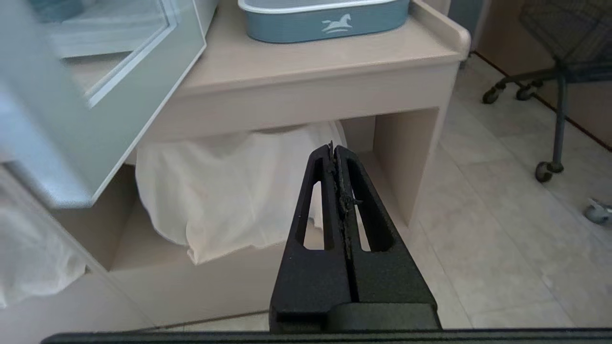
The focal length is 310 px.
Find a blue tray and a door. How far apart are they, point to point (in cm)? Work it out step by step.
Blue tray: pixel (324, 19), depth ≈ 56.3 cm
Door: pixel (95, 90), depth ≈ 28.7 cm
Difference across the image ≈ 30.5 cm
Depth difference = 56.3 - 28.7 = 27.6 cm
Total distance = √(difference across the image² + depth difference²) = √(30.5² + 27.6²) = 41.1 cm
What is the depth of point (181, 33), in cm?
46.7
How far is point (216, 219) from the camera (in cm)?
80.2
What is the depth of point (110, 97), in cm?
30.3
